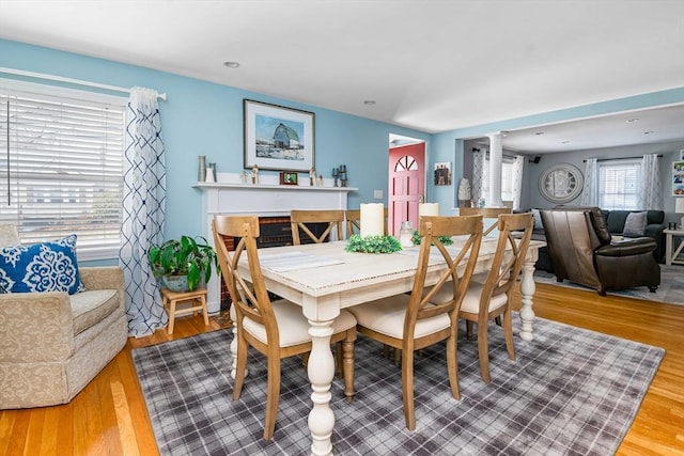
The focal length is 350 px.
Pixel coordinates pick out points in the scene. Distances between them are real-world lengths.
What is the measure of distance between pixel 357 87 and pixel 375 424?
121 inches

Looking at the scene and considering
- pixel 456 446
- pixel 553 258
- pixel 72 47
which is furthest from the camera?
pixel 553 258

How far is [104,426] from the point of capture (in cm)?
164

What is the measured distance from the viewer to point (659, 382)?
204 cm

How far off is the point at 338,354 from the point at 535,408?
1.08 m

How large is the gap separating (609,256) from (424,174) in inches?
113

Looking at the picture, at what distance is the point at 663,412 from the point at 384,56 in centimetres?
288

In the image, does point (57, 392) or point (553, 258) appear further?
point (553, 258)

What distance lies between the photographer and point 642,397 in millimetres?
1884

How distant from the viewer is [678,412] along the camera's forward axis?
175cm

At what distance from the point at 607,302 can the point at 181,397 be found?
4078 mm

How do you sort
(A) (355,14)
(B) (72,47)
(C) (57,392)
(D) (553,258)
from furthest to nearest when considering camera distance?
(D) (553,258) → (B) (72,47) → (A) (355,14) → (C) (57,392)

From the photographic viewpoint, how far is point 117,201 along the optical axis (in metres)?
3.03

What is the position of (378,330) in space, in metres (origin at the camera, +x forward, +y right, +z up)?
(1.72, 0.18, -0.51)

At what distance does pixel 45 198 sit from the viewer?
8.94ft

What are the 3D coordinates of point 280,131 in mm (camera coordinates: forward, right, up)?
(3938, -699, 1095)

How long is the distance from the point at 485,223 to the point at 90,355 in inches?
197

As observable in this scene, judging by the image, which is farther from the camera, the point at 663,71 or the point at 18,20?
the point at 663,71

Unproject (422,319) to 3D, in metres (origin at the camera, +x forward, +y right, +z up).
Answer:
(1.68, 0.39, -0.45)

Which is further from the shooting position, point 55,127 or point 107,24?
point 55,127

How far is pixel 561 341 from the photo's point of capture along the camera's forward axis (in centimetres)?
262

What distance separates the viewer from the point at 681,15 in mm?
2197

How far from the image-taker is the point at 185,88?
129 inches
